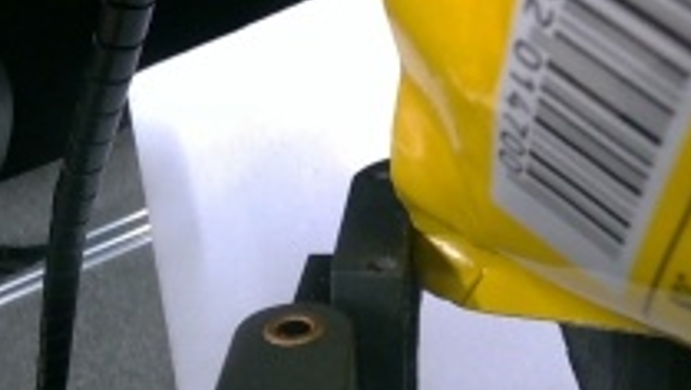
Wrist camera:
> closest to cam between the spot at (464, 8) and the spot at (14, 385)? Return JSON.
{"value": "spot at (464, 8)"}
> Quick one: depth of the spot at (160, 196), in inches? Return JSON.
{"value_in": 12.5}
> Can you measure the spot at (573, 11) to the spot at (464, 8), in inches? Return JSON.
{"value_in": 0.9}
> how far away is the spot at (395, 351) from the camera in this shot
In inches, please. Return JSON.
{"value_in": 3.2}
> Let me know the depth of the spot at (560, 117). In inches, please. Return JSON.
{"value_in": 2.7}
> How far does the camera sit from the spot at (573, 11), in inches? Return JSON.
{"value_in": 2.2}
> how far between the spot at (560, 117) and the spot at (14, 385)
In inches, please. Return JSON.
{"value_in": 46.6}
